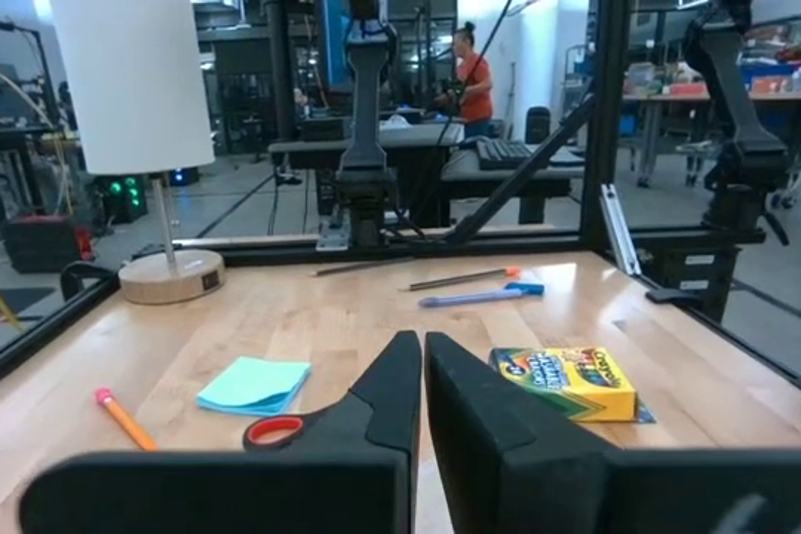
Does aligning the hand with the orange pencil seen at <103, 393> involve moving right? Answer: Nope.
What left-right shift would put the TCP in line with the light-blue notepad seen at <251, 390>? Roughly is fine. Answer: About 12 centimetres left.
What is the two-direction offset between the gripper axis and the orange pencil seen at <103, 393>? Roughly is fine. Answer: Shift 25 centimetres left and 19 centimetres down.
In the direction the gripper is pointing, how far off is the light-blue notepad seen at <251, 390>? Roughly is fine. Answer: About 26 centimetres, forward only.
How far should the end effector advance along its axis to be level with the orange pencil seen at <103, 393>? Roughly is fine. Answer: Estimated 26 centimetres.
